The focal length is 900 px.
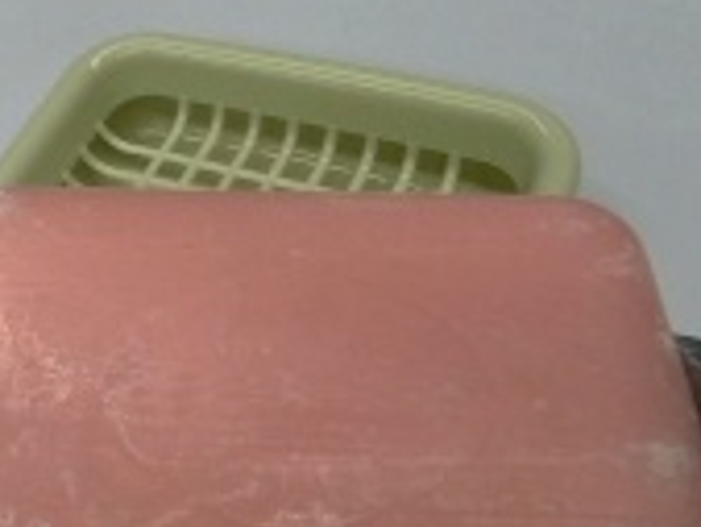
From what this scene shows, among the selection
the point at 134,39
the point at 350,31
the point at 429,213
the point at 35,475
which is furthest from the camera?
the point at 350,31

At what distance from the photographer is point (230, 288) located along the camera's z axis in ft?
0.28

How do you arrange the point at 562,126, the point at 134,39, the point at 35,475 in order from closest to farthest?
the point at 35,475
the point at 562,126
the point at 134,39

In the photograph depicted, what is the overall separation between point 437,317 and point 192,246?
2.5cm

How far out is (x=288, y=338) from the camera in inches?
3.29

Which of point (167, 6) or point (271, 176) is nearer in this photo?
point (271, 176)

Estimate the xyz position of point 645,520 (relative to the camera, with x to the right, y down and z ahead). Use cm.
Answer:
(2.4, 2.2, 7.8)

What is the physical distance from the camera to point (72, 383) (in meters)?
0.08

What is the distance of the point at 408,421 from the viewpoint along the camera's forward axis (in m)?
0.08

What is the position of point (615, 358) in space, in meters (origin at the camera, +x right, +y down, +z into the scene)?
(0.024, 0.009, 0.088)

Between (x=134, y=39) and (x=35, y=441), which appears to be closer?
(x=35, y=441)

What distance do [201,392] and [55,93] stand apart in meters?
0.16

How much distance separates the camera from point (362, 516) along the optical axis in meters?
0.07

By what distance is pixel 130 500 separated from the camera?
7.2 centimetres

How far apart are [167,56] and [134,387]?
0.16 metres

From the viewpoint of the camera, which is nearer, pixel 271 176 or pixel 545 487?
pixel 545 487

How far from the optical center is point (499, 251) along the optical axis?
0.09 m

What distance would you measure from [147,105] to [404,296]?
160 millimetres

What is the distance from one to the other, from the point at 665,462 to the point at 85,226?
0.06m

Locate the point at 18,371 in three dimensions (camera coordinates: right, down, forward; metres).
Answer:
(-0.030, 0.010, 0.078)

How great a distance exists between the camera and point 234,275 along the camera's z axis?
0.286ft

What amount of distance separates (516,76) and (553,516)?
0.20 meters

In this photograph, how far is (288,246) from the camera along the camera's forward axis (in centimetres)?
9.0
